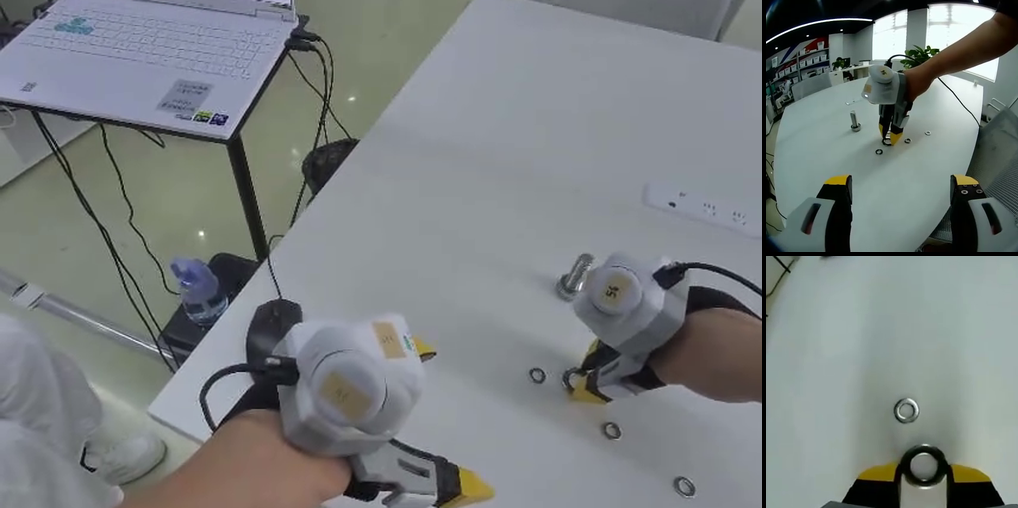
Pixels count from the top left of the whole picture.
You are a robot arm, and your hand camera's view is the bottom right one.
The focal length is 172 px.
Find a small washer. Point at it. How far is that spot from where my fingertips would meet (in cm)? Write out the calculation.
Where the fingertips would meet: at (922, 470), depth ≈ 12.5 cm
Small washer: at (906, 409), depth ≈ 13.1 cm
Ahead = object depth - fingertip depth = 13.1 - 12.5 = 0.6 cm
Right of the fingertips ≈ -1.3 cm
Down from the fingertips ≈ -4.8 cm
Straight-line distance = sqrt(ahead^2 + right^2 + down^2) = sqrt(0.6^2 + (-1.3)^2 + (-4.8)^2) = 5.0 cm
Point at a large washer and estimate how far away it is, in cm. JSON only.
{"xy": [923, 463], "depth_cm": 12.2}
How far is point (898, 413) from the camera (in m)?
0.131
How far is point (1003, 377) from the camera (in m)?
0.135
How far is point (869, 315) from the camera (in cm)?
15.1
